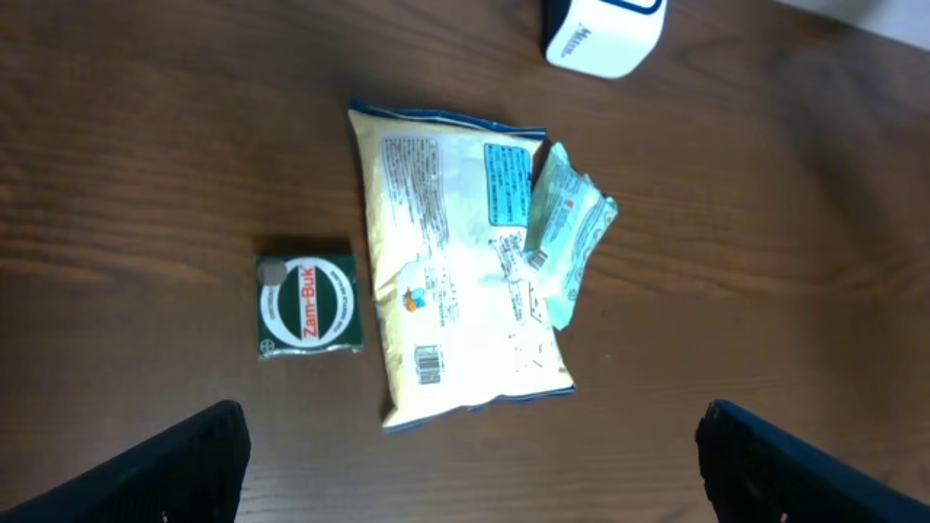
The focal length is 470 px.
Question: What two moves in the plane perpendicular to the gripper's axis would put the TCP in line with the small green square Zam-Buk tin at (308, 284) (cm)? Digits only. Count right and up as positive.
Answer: (-10.0, -6.9)

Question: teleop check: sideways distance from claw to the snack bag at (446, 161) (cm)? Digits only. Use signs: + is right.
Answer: -1.4

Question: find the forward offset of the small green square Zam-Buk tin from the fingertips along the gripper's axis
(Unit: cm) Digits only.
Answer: 18.7

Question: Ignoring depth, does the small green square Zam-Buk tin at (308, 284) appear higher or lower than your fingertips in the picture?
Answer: higher

